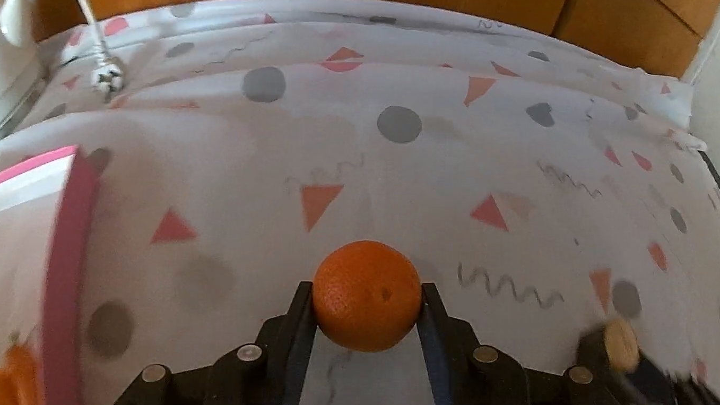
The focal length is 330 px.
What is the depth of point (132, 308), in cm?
12.1
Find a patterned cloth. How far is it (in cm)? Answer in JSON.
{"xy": [540, 178], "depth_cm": 21.3}
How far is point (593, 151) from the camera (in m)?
0.243
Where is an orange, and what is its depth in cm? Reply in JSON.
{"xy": [366, 289], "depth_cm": 9.6}
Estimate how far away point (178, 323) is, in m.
0.123
